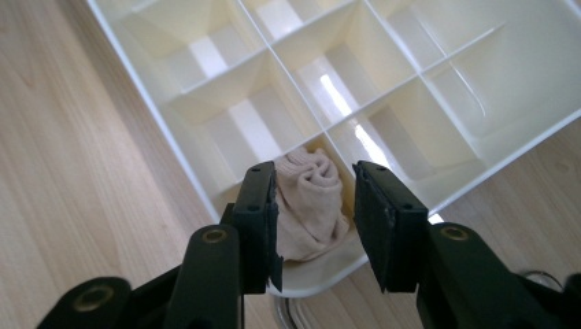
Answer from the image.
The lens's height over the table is 0.204 metres.
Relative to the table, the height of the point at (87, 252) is 0.000 metres.
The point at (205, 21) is 0.018 metres above the table.
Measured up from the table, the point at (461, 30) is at 0.025 metres.
